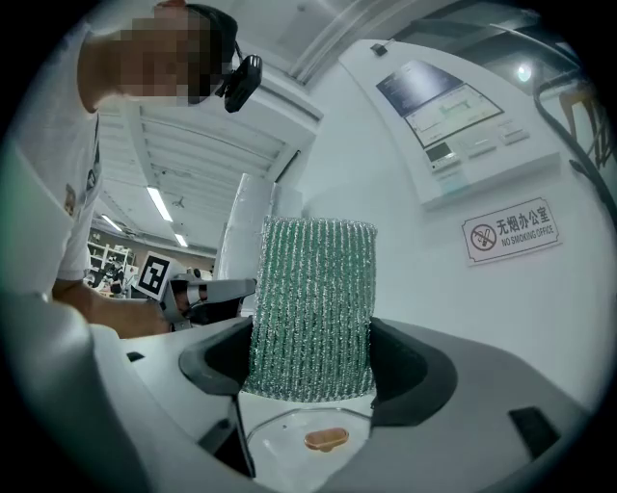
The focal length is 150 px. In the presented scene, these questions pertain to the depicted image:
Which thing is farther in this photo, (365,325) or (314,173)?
(314,173)

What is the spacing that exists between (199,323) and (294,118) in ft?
4.715

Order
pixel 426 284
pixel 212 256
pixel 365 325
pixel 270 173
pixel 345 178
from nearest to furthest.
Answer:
pixel 365 325, pixel 426 284, pixel 345 178, pixel 270 173, pixel 212 256

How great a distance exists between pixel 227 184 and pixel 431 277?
251.5cm

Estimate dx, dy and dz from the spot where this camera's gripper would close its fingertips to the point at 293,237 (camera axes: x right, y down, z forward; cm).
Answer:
(-0.6, -6.0, 0.2)

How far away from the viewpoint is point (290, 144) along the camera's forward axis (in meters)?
1.195

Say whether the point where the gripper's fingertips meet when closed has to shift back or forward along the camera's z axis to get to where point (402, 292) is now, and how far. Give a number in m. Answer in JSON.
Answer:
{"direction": "forward", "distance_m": 0.260}

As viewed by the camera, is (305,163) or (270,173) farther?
(270,173)

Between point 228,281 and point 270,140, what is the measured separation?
1.747 m

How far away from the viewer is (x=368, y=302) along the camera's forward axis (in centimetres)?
9.6

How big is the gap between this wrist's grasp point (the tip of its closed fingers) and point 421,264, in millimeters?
389

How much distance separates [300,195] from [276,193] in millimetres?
158

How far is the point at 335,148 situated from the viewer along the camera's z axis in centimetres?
80.9

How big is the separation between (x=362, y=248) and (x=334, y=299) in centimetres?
4.3

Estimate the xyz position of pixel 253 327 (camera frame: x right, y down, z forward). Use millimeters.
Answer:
(-40, 56, 89)

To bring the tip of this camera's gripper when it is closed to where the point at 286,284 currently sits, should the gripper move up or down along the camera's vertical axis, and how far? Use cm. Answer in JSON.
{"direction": "up", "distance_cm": 2.7}

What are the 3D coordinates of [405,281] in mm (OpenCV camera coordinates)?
(269, 99, 369)

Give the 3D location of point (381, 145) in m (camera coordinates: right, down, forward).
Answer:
(0.307, -0.445, 0.527)

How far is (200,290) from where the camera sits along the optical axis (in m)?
0.175

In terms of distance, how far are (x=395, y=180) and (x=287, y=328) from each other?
1.858 ft

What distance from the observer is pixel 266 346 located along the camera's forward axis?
0.083 metres

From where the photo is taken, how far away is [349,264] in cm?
10.2

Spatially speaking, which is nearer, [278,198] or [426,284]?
[426,284]

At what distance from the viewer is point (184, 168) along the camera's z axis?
151.7 centimetres

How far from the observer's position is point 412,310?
32.9cm

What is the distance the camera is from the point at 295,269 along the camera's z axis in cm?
10.1

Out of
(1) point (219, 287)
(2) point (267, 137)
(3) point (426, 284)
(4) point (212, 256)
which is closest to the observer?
(1) point (219, 287)
